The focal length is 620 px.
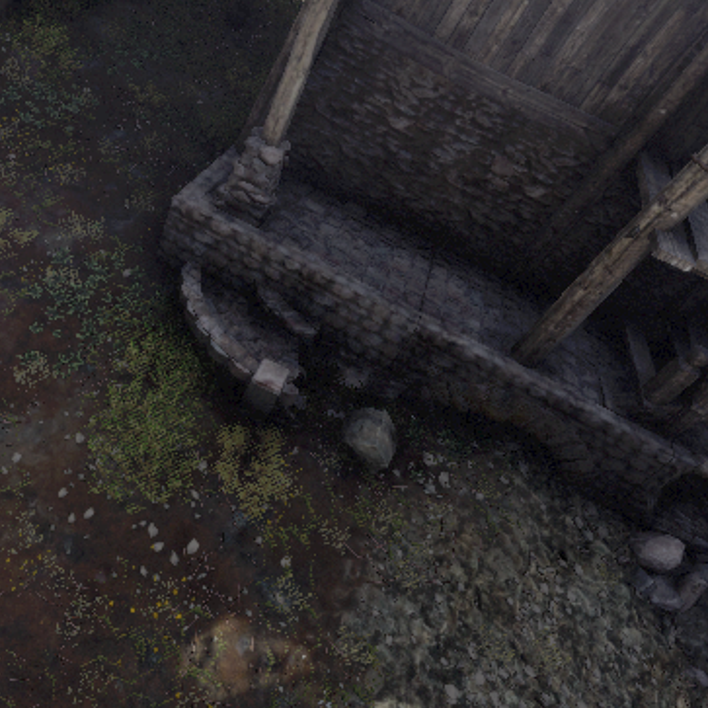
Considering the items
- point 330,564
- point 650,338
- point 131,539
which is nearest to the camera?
point 131,539

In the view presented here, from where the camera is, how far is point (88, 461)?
7468 millimetres

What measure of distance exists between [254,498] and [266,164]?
14.8 ft

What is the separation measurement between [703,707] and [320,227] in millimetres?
8335

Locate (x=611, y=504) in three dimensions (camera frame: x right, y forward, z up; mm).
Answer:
(3839, 10283, -2203)

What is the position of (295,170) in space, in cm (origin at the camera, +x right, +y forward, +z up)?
(-105, 1066, 326)

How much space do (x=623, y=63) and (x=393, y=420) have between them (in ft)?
20.0

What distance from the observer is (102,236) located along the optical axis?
29.9 ft

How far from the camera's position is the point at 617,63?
890cm

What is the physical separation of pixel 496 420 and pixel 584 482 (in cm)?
169

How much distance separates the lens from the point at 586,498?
406 inches

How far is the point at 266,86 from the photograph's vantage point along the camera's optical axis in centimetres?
958

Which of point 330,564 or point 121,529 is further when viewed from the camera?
point 330,564

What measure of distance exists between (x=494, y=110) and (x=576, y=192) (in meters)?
1.89

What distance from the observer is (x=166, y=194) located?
1018cm

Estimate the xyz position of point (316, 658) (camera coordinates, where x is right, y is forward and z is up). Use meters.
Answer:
(-0.47, 7.50, -3.40)

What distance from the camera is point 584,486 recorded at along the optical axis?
401 inches

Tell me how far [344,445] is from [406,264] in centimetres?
324

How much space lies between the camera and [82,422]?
767 centimetres

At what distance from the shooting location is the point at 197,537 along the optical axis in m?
7.59

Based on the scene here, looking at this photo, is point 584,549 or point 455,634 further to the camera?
point 584,549

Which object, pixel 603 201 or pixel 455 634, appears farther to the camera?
pixel 603 201

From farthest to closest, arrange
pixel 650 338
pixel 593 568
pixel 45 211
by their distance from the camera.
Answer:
pixel 650 338, pixel 593 568, pixel 45 211
